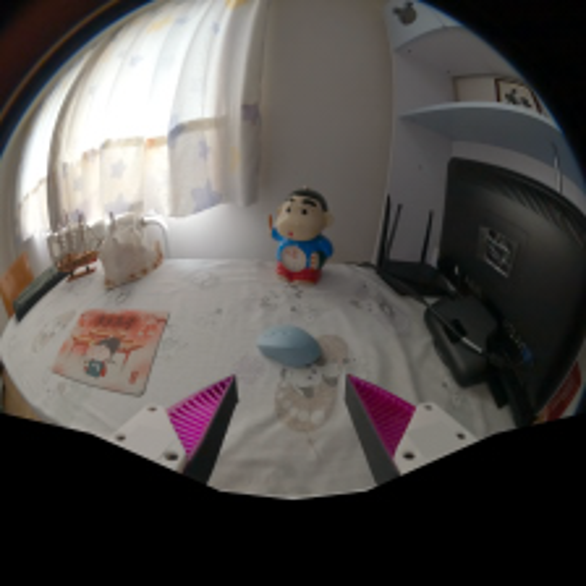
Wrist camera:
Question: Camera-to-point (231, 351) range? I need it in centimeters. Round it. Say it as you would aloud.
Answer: thirty-six centimetres

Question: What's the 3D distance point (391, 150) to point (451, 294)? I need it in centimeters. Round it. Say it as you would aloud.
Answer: fifty-one centimetres

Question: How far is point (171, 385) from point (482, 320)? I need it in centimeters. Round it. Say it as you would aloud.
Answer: fifty-four centimetres

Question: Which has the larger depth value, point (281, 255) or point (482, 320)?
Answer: point (281, 255)

